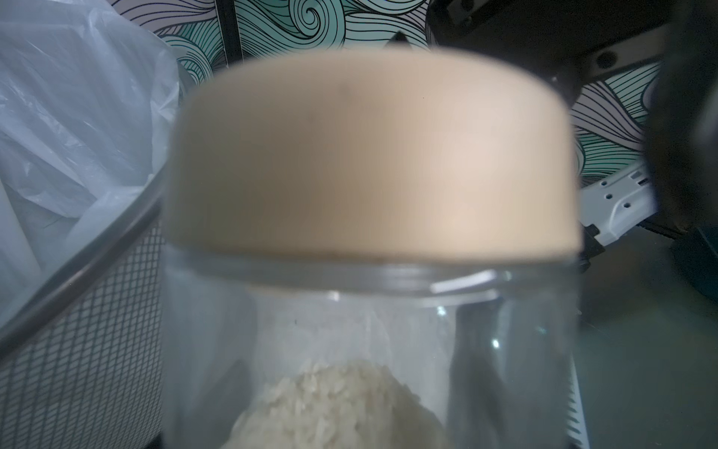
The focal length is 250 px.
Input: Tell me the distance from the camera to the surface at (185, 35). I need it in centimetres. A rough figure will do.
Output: 56 centimetres
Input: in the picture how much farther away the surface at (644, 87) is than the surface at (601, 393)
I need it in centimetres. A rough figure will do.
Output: 11 centimetres
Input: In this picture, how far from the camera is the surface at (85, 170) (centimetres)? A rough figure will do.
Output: 20 centimetres
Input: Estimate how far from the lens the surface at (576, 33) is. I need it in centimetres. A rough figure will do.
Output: 10 centimetres
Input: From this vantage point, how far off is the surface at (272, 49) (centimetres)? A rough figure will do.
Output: 64 centimetres
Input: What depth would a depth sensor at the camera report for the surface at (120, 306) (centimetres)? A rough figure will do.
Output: 12 centimetres
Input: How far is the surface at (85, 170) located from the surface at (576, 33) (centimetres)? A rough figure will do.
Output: 33 centimetres
